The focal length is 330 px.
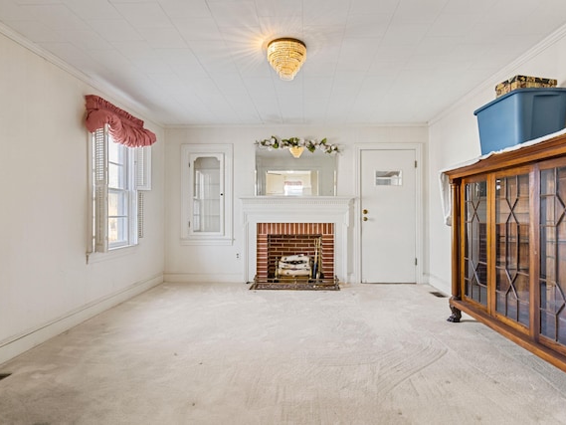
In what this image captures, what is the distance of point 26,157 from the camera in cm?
256

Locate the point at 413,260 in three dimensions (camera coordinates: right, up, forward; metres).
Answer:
(1.92, -0.70, 4.83)

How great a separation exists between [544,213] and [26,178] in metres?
3.62

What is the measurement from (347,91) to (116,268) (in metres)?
3.20

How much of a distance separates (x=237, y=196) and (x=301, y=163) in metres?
1.09

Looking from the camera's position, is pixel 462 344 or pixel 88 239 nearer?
pixel 462 344

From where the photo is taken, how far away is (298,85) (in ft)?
11.0

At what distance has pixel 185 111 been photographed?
4296 millimetres

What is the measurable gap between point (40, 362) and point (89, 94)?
7.87ft

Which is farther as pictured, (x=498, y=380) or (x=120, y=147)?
(x=120, y=147)

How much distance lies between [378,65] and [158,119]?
10.3ft

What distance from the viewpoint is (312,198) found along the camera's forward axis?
4792 millimetres

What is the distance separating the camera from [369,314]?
3.40 m

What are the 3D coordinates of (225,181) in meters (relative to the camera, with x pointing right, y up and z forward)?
(-0.86, 0.46, 4.99)

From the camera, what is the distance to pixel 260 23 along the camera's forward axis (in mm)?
2260

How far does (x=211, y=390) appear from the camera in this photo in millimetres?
1961

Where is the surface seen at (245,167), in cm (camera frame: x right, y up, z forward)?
(-56, 67, 496)

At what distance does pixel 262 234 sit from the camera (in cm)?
491

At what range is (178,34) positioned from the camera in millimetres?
2417

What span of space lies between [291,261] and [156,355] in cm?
269

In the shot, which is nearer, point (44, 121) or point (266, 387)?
point (266, 387)

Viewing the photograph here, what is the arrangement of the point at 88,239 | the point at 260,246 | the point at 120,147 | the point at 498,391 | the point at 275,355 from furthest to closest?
1. the point at 260,246
2. the point at 120,147
3. the point at 88,239
4. the point at 275,355
5. the point at 498,391

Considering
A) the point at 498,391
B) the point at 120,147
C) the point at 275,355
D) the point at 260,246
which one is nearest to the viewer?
the point at 498,391
